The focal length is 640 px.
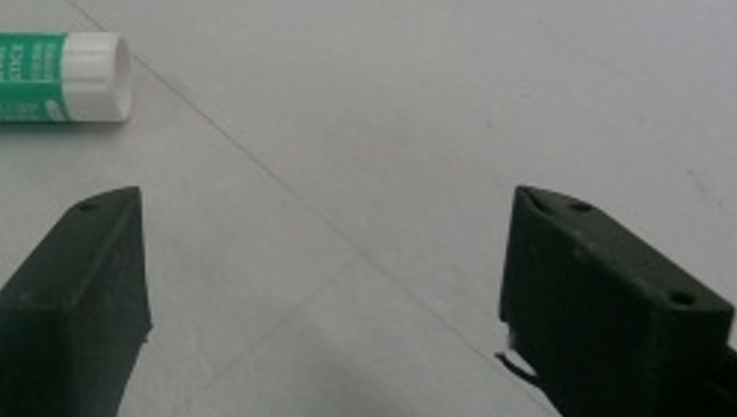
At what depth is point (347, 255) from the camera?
16.5cm

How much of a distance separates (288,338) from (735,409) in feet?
0.31

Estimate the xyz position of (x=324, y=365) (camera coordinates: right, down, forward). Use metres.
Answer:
(-0.011, 0.036, 0.147)

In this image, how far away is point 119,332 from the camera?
0.276 ft

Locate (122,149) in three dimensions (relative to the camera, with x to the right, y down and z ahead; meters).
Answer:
(-0.070, -0.017, 0.175)

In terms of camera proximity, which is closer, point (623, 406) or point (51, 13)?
point (623, 406)

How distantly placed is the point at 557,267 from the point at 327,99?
0.390ft

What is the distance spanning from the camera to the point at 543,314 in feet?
0.31

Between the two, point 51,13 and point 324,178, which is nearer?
point 324,178

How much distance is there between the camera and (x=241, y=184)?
0.17m

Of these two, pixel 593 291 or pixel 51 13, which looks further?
pixel 51 13

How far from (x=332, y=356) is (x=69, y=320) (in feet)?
0.29

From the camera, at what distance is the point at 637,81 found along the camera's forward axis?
0.712 feet

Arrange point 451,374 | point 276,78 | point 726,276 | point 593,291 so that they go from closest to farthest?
point 593,291
point 451,374
point 726,276
point 276,78

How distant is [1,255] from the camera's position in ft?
0.49

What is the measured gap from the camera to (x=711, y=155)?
0.662 feet

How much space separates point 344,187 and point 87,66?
0.08 m

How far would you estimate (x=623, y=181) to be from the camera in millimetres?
191

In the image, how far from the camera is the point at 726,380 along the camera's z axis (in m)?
0.08

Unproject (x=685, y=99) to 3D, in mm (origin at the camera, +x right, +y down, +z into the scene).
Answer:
(96, -34, 215)

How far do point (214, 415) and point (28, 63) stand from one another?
103 mm

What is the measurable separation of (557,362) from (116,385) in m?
0.06

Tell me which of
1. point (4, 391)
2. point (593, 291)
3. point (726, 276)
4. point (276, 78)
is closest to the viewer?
point (4, 391)
